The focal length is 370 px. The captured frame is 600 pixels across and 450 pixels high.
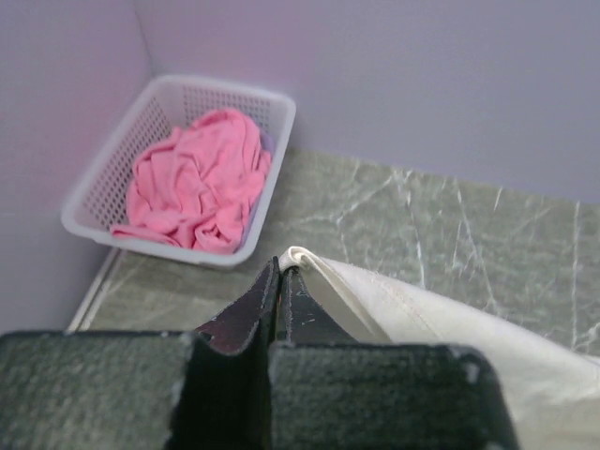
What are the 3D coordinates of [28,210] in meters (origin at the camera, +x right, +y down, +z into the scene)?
(-0.325, -0.020, 0.436)

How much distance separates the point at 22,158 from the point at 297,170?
16.61 inches

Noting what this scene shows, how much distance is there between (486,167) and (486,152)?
1.48 inches

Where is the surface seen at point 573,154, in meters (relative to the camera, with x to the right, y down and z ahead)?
(0.477, -0.127, 0.630)

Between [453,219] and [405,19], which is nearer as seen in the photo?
[405,19]

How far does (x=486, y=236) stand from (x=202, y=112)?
0.563 metres

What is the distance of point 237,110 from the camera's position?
0.670 meters

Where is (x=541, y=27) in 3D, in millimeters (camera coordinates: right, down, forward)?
(326, -269, 488)

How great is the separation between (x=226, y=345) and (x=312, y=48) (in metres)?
0.588

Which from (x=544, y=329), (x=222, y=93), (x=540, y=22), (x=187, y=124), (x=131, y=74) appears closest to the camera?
(x=540, y=22)

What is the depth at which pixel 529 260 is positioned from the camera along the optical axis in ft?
2.040

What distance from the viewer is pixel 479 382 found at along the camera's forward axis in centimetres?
3.1

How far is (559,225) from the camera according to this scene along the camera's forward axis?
668 mm

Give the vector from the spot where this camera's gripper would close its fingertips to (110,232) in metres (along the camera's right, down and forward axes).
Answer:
(-0.237, -0.011, 0.321)

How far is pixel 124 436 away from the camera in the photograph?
29mm

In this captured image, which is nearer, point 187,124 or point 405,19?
point 405,19

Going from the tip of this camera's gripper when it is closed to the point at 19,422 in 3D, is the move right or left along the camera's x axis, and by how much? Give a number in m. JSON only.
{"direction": "left", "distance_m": 0.017}

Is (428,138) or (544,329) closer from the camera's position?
(544,329)

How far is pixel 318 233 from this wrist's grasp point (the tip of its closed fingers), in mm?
472

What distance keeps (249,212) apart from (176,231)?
0.108 metres

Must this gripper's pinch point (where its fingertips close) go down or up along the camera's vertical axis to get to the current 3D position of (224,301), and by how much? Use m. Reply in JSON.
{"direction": "down", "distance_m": 0.092}

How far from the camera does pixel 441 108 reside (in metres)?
0.610

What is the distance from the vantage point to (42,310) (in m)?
0.488

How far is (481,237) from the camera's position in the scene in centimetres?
64.0

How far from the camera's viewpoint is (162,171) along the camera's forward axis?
57.7 cm

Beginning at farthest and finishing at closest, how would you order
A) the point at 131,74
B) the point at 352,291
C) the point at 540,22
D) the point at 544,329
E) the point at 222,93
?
the point at 222,93, the point at 131,74, the point at 544,329, the point at 540,22, the point at 352,291

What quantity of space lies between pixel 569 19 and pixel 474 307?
1.358 ft
